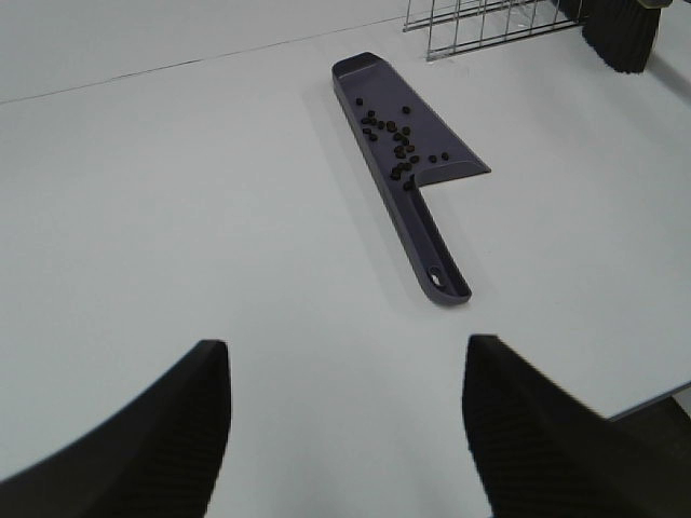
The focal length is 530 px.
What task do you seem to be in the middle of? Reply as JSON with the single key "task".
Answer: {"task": "cleaning up small dark beans with a dustpan"}
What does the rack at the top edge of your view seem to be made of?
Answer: Metal wire
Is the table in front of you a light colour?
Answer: Yes, it's white.
What's the spatial distance between point x=339, y=491 and the dustpan located at x=416, y=162? (in inches) Leave out the unit.
Answer: 12.0
Let me know the depth of point x=339, y=491. (in inches) Leave out the unit.
Answer: 13.0
What's the depth of the dustpan located at x=416, y=162 in this frame? (in inches) Leave out the unit.
Answer: 20.4
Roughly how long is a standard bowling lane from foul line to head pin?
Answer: About 18 metres (60 feet)
